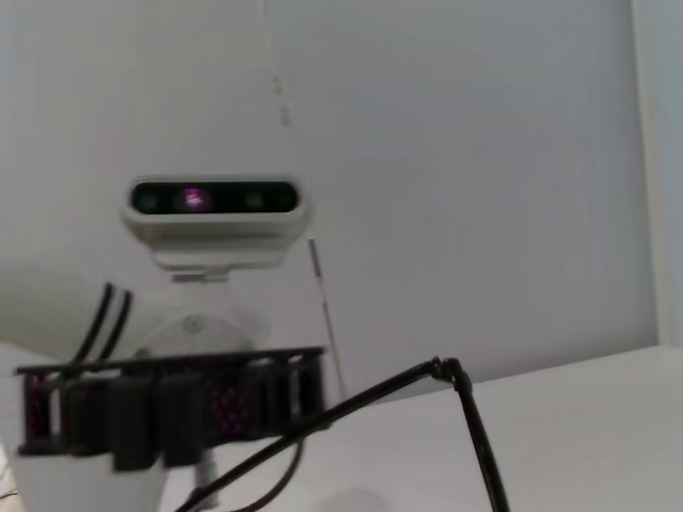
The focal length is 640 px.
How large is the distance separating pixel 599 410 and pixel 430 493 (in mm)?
224

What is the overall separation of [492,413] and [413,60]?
1.291 ft

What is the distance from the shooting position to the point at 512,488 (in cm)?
55.2

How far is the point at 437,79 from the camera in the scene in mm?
730

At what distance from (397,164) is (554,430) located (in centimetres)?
33.1

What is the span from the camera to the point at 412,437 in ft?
2.078

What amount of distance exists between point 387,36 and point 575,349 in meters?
0.447

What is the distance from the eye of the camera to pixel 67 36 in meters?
0.670

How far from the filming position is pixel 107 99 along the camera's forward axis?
2.256ft

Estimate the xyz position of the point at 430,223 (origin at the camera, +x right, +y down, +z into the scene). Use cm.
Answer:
(9.7, -4.1, 76.8)

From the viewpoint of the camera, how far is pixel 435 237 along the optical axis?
772 mm

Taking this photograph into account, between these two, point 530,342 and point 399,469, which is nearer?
point 399,469

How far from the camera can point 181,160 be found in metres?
0.712

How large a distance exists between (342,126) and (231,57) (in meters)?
0.140

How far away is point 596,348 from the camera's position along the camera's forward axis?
82.4 cm

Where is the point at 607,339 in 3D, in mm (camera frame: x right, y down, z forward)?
(327, 104, 823)

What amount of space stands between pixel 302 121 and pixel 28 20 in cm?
29.4

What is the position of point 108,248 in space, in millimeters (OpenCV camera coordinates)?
(-265, -11, 716)

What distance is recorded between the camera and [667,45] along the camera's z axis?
698 millimetres
